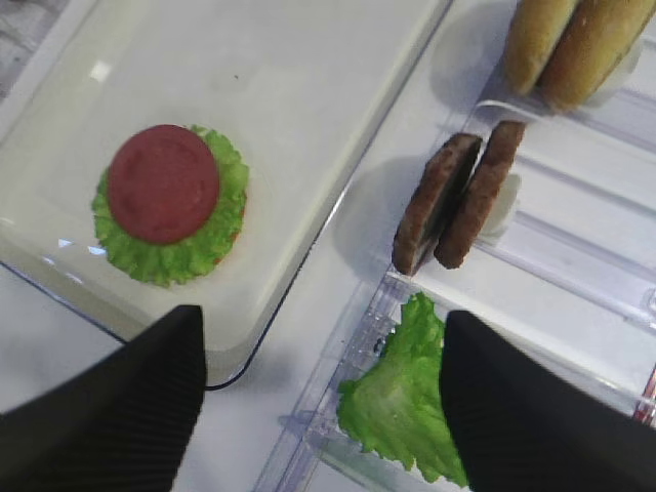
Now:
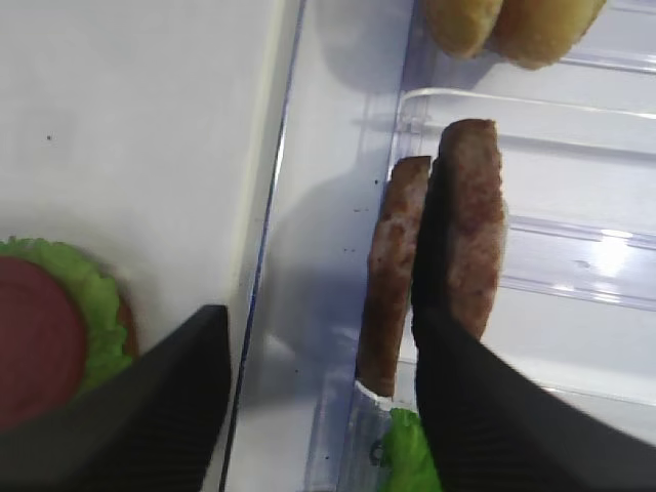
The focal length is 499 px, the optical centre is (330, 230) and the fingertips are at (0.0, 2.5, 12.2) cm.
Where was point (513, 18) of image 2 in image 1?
[556, 74]
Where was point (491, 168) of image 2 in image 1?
[514, 139]
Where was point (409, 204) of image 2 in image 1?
[460, 143]
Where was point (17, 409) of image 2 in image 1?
[156, 229]
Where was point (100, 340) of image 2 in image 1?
[225, 205]
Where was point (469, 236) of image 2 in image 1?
[490, 165]
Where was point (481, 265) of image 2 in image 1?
[491, 182]
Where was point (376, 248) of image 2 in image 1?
[434, 158]
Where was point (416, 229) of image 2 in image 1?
[459, 155]
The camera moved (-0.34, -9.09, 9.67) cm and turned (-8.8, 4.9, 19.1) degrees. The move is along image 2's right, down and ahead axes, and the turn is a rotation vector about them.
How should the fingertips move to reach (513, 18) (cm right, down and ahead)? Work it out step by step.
In image 1: (556, 74)
Lens distortion: small
Without the rotation = (556, 74) rotated by (8.8, -4.9, -19.1) degrees = (443, -71)
Disparity in y = -71 − 18 = -89 px
Pixels from centre = -71 − 230 = -301 px
Depth = (focal length × move down − pixels from centre × move ahead) / disparity = (499 × (-9.09) − (-301) × 9.67) / (-89) = (-4535.91 − (-2910.67)) / (-89) = -1625.24 / (-89) = 18.3 cm
Right of the camera = (x − centre x) × depth / focal length = (513 − 330) × 18.3 / 499 = 6.7 cm
Down from the camera = (y − centre y) × depth / focal length = (18 − 230) × 18.3 / 499 = -7.8 cm
Offset = (right, down, depth) − fingertips = (6.7, -7.8, 18.3) − (0.0, 2.5, 12.2) = (6.7, -10.3, 6.1) cm
Between the fingers? no
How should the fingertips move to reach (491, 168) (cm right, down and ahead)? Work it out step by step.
In image 1: (514, 139)
Lens distortion: small
Without the rotation = (514, 139) rotated by (8.8, -4.9, -19.1) degrees = (422, 11)
Disparity in y = 11 − 168 = -157 px
Pixels from centre = 11 − 230 = -219 px
Depth = (focal length × move down − pixels from centre × move ahead) / disparity = (499 × (-9.09) − (-219) × 9.67) / (-157) = (-4535.91 − (-2117.73)) / (-157) = -2418.18 / (-157) = 15.4 cm
Right of the camera = (x − centre x) × depth / focal length = (491 − 330) × 15.4 / 499 = 5.0 cm
Down from the camera = (y − centre y) × depth / focal length = (168 − 230) × 15.4 / 499 = -1.9 cm
Offset = (right, down, depth) − fingertips = (5.0, -1.9, 15.4) − (0.0, 2.5, 12.2) = (5.0, -4.4, 3.2) cm
Between the fingers? no
